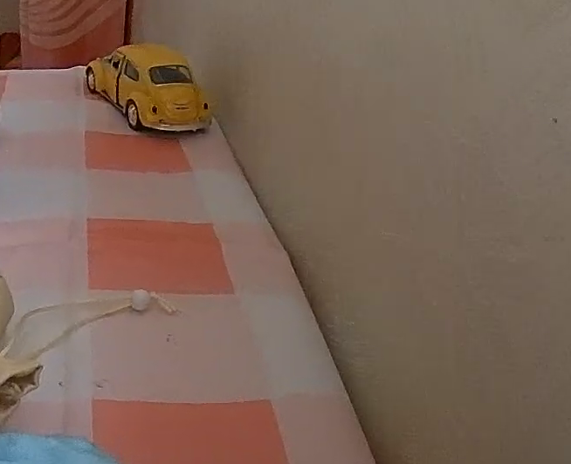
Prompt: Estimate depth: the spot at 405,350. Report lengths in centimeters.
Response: 19.3 centimeters.

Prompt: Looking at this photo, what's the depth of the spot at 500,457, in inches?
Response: 5.7 inches.

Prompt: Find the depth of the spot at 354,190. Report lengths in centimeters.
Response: 23.3 centimeters.

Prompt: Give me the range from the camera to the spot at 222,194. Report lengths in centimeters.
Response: 32.1 centimeters.

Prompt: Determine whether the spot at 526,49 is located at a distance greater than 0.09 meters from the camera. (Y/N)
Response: Y.

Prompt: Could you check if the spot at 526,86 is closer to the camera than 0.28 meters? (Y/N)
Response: Y.

